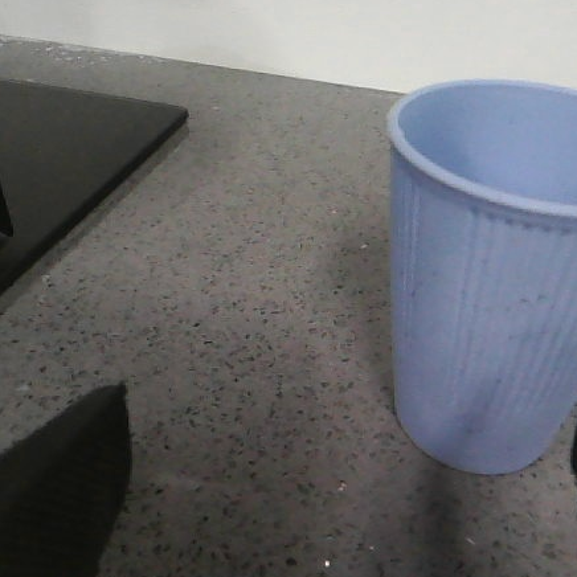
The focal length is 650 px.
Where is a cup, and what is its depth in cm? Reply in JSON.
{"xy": [500, 262], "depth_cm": 15.2}
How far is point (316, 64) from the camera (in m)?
0.485
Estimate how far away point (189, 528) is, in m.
0.186
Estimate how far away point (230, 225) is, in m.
0.320
